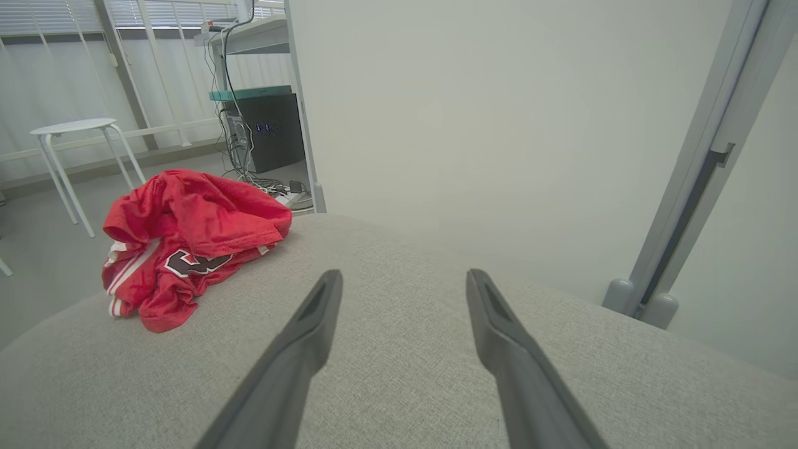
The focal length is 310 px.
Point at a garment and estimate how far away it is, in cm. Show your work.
Position in the image: (195, 223)
Opposite edges: (138, 187), (217, 282)
Apparent size = sqrt((217 - 138)^2 + (282 - 187)^2) = 124 px
Actual size ≈ 13.8 cm
Distance = focal length * actual size / apparent size = 310 * 13.8 / 124 = 34.5 cm
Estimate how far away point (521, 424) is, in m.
0.065
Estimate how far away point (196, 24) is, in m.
2.338
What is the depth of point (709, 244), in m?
0.469
